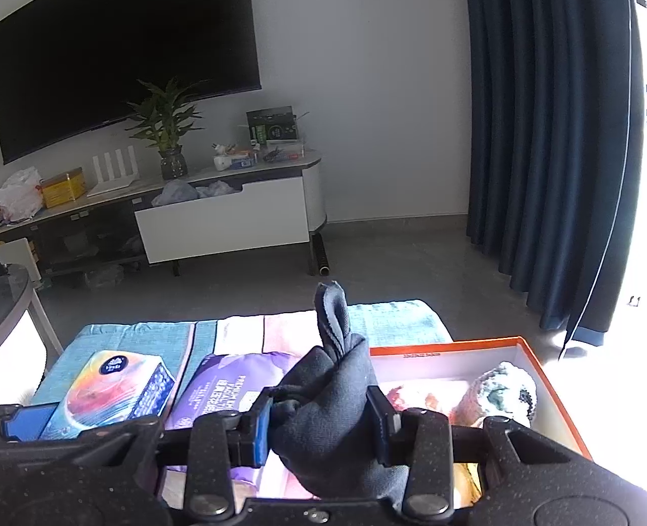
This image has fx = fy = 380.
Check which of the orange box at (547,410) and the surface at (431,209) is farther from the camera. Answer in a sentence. Of the orange box at (547,410) and the surface at (431,209), the one sitting further away is the surface at (431,209).
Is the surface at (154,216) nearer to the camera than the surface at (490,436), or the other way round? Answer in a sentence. In the comparison between the surface at (490,436) and the surface at (154,216), the closer to the camera is the surface at (490,436).
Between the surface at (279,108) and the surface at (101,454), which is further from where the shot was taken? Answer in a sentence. Checking the surface at (101,454) against the surface at (279,108), the farther from the camera turns out to be the surface at (279,108).
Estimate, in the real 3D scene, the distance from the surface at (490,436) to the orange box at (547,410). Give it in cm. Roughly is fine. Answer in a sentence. Between the surface at (490,436) and the orange box at (547,410), the distance is 29 centimeters.
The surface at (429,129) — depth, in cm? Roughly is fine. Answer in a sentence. The distance from the camera to the surface at (429,129) comes out to 158 centimeters.
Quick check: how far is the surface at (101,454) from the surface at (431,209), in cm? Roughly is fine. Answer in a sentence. The distance of the surface at (101,454) from the surface at (431,209) is about 181 centimeters.
